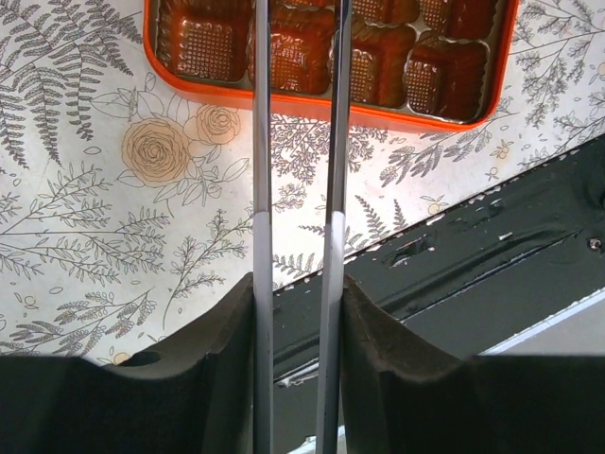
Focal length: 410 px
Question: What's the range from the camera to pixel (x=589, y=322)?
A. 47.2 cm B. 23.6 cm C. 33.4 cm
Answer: C

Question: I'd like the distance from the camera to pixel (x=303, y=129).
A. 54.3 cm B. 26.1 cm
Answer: B

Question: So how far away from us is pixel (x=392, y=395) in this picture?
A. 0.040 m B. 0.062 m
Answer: B

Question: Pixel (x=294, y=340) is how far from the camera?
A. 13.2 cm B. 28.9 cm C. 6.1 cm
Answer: B

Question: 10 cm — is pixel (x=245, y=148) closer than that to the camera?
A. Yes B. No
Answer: B

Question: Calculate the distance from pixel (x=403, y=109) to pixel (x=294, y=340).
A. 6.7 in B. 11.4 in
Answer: A

